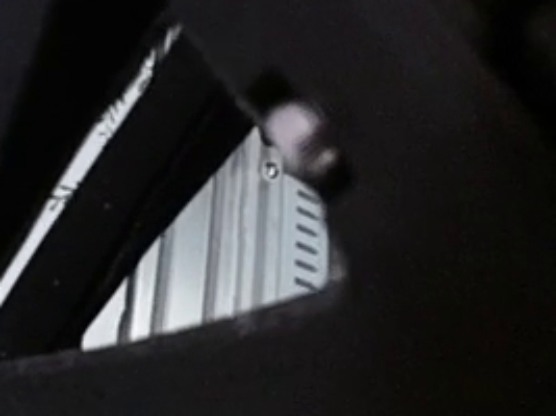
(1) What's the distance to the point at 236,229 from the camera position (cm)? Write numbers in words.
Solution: Thirty-eight centimetres.
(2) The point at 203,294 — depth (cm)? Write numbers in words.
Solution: Thirty-five centimetres.
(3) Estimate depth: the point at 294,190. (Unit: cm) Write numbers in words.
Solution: Forty-two centimetres.
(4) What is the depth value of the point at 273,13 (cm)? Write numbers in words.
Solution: Four centimetres.
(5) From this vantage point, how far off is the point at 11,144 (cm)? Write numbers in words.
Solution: Six centimetres.
